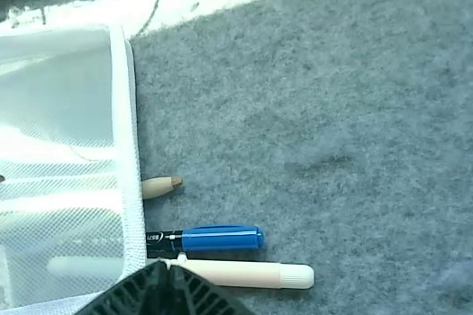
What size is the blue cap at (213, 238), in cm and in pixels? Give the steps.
Physical size ≈ 4.0 cm
Endpoints: (182, 238), (263, 238)
Size in pixels = 263 - 182 = 81 px
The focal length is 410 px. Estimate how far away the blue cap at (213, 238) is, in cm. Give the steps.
Depth = focal length × physical size / size in pixels = 410 × 4.0 / 81 = 20.2 cm
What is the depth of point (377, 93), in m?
0.224
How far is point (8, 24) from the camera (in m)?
0.336
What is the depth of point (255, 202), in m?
0.216
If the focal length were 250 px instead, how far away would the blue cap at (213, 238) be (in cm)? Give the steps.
Depth = focal length × physical size / size in pixels = 250 × 4.0 / 81 = 12.3 cm
